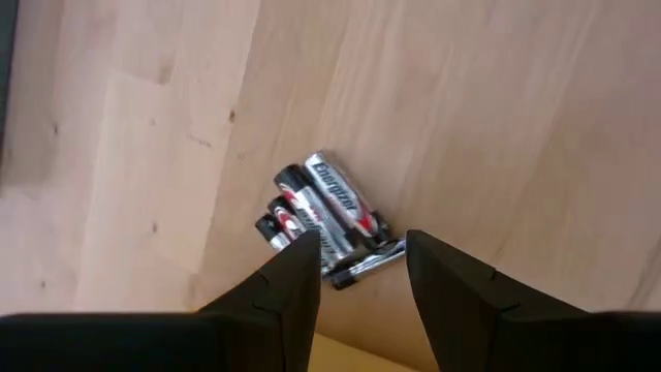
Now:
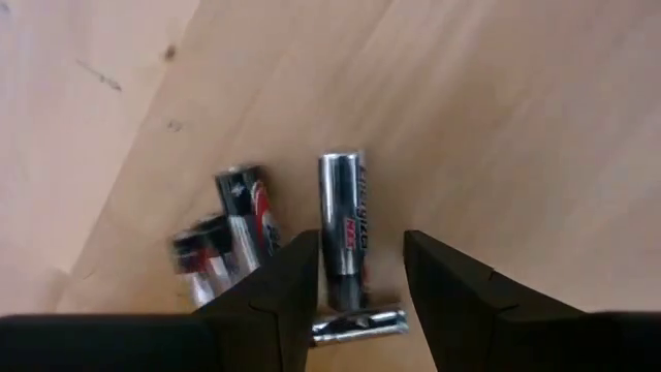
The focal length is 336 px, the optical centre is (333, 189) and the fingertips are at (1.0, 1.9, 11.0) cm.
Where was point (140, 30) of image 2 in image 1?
[215, 108]
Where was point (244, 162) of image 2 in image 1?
[283, 167]
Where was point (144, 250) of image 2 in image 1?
[237, 242]
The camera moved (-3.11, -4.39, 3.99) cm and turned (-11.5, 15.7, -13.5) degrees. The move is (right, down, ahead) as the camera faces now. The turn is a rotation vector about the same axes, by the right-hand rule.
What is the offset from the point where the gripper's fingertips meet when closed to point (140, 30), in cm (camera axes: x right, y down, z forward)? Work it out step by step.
Match in image 1: (215, 108)
Lens distortion: small
Without the rotation = (215, 108) rotated by (11.5, -15.7, 13.5) degrees = (119, -32)
Shift in y = -32 - 30 = -62 px
Pixels from centre = -32 - 189 = -221 px
Depth = (focal length · move down - pixels from centre · move ahead) / shift = (336 · (-4.39) - (-221) · 3.99) / (-62) = (-1475.04 - (-881.79)) / (-62) = -593.25 / (-62) = 9.6 cm
Right of the camera = (x - centre x) · depth / focal length = (140 - 333) · 9.6 / 336 = -5.5 cm
Down from the camera = (y - centre y) · depth / focal length = (30 - 189) · 9.6 / 336 = -4.5 cm
Offset = (right, down, depth) - fingertips = (-5.5, -4.5, 9.6) - (1.0, 1.9, 11.0) = (-6.5, -6.4, -1.4) cm
Between the fingers? no
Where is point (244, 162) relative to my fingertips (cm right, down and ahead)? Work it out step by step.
Match in image 1: (283, 167)
Lens distortion: small
Without the rotation = (283, 167) rotated by (11.5, -15.7, 13.5) degrees = (195, 68)
Shift in y = 68 - 162 = -94 px
Pixels from centre = 68 - 189 = -121 px
Depth = (focal length · move down - pixels from centre · move ahead) / shift = (336 · (-4.39) - (-121) · 3.99) / (-94) = (-1475.04 - (-482.79)) / (-94) = -992.25 / (-94) = 10.6 cm
Right of the camera = (x - centre x) · depth / focal length = (244 - 333) · 10.6 / 336 = -2.8 cm
Down from the camera = (y - centre y) · depth / focal length = (162 - 189) · 10.6 / 336 = -0.9 cm
Offset = (right, down, depth) - fingertips = (-2.8, -0.9, 10.6) - (1.0, 1.9, 11.0) = (-3.8, -2.8, -0.4) cm
Between the fingers? no
